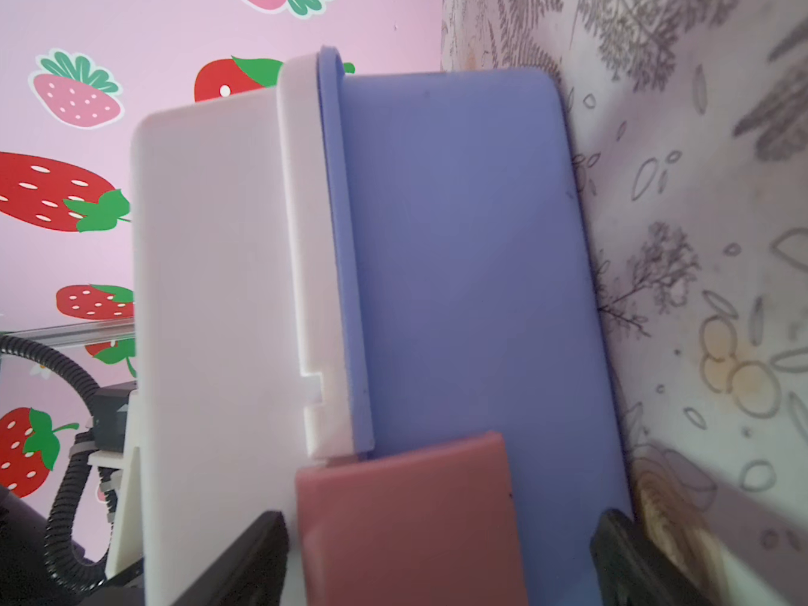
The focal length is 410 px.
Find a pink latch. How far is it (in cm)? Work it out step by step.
Location: (409, 553)
Edge pixels: (305, 585), (520, 551)
Size in the image = √((520 − 305)² + (585 − 551)²) = 218 px
True size ≈ 4.8 cm
Distance from the camera = focal length × true size ÷ size in the image = 410 × 4.8 ÷ 218 = 9.0 cm
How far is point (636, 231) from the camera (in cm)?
9.4
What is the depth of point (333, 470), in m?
0.090
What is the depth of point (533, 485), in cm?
10.0
